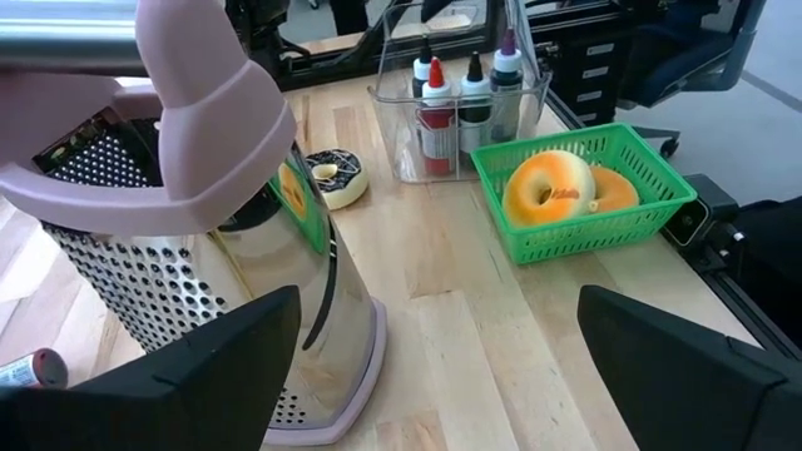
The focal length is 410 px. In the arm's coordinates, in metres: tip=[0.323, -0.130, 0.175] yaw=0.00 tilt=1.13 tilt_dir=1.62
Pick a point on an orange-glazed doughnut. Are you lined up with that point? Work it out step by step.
Orange-glazed doughnut: pixel (550, 188)
Spot straight below the gripper: below the picture
Gap right in the picture ≈ 0.100 m
Gap up in the picture ≈ 0.206 m
Picture right, in the arm's axes = (cos(yaw), sin(yaw)) = (cos(0.00), sin(0.00)) = (1.000, 0.000)
Picture up, in the arm's axes = (-sin(yaw), cos(yaw)) = (0.000, 1.000)
Move = gap right × picture right + gap up × picture up = 0.100 × (1.000, 0.000) + 0.206 × (0.000, 1.000) = (0.100, 0.206) m
Goal = tip + move = (0.323, -0.130) + (0.100, 0.206) = (0.423, 0.076) m
Length of the move = √(0.100² + 0.206²) = 0.229 m
Lined up (within 0.02 m)? 0.229 ≥ 0.02, so no
